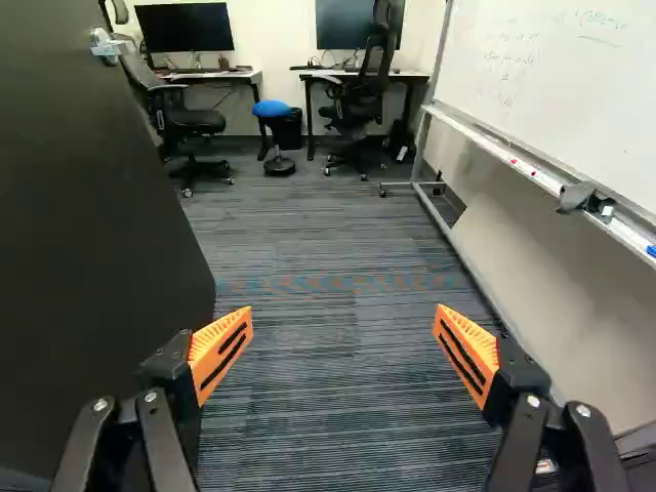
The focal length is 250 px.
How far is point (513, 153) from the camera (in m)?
0.970
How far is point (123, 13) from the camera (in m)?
1.534
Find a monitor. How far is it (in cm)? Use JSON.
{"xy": [174, 26], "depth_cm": 220.8}
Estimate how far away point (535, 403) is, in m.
0.103
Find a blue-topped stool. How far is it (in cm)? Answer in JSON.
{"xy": [277, 115], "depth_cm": 203.9}
